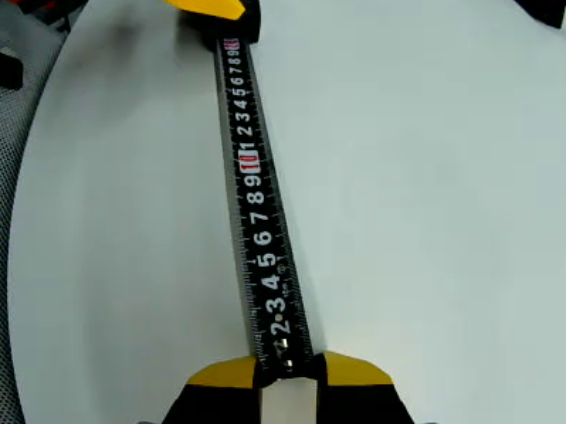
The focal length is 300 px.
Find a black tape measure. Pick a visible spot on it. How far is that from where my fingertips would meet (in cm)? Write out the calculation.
Where the fingertips would meet: pixel (299, 344), depth ≈ 12.5 cm
Black tape measure: pixel (265, 267), depth ≈ 11.9 cm
Forward = object depth - fingertip depth = 11.9 - 12.5 = -0.6 cm
Right of the fingertips ≈ -1.4 cm
Down from the fingertips ≈ -3.8 cm
Total distance = sqrt(forward^2 + right^2 + down^2) = sqrt((-0.6)^2 + (-1.4)^2 + (-3.8)^2) = 4.1 cm
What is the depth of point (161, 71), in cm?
19.0
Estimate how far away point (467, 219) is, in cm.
14.7
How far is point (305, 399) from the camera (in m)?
0.117
